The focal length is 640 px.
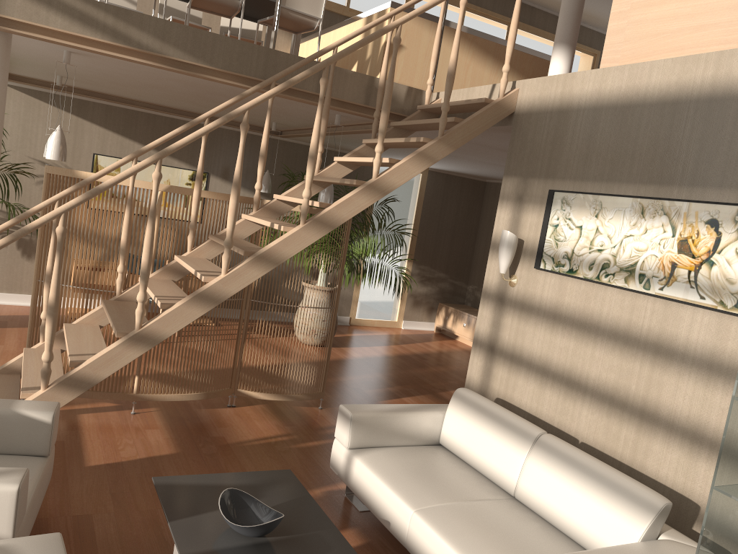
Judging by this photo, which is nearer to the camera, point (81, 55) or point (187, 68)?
point (187, 68)

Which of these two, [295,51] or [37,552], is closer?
[37,552]

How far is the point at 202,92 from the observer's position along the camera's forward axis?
18.8 feet

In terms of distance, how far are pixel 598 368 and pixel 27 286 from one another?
6.32m

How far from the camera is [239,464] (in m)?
4.00

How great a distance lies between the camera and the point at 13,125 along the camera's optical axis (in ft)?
22.5

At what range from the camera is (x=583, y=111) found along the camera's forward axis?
3.73 meters

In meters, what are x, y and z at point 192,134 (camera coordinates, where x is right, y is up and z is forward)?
(-0.93, 0.75, 3.36)

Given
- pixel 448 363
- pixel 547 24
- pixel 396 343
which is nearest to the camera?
pixel 448 363

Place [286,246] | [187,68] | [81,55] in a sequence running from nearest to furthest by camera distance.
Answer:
[286,246], [187,68], [81,55]

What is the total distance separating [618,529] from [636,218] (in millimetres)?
1540

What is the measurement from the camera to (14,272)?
711 cm

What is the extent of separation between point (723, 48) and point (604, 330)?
5.04ft

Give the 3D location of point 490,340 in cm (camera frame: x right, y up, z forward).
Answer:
(81, -42, 427)

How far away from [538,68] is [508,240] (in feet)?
11.9

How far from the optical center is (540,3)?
9.59 meters

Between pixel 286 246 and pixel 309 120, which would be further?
pixel 309 120

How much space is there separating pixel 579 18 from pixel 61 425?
532cm

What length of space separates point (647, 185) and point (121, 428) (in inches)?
140

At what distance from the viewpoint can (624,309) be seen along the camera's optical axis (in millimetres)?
3346

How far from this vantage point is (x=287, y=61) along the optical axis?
4.59 m

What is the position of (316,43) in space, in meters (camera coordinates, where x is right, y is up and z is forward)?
(-0.61, 2.74, 7.52)

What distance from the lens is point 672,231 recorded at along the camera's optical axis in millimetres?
3121
